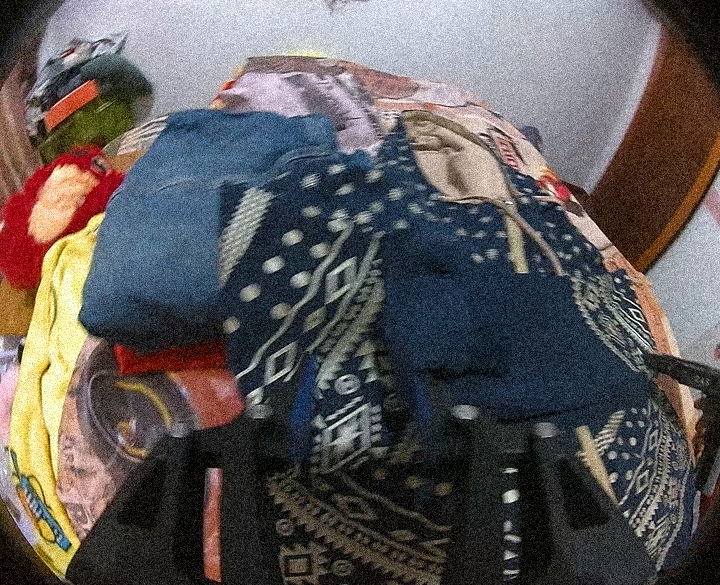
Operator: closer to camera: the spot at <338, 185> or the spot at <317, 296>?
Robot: The spot at <317, 296>.
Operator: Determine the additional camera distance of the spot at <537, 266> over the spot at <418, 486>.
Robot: Approximately 11cm.
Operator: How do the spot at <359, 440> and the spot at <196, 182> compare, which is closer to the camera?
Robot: The spot at <359, 440>.
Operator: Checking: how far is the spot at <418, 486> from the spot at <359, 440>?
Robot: Approximately 5cm.
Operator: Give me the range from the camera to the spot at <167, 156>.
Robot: Approximately 20cm.
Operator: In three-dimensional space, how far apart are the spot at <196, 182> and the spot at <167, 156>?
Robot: Approximately 6cm.
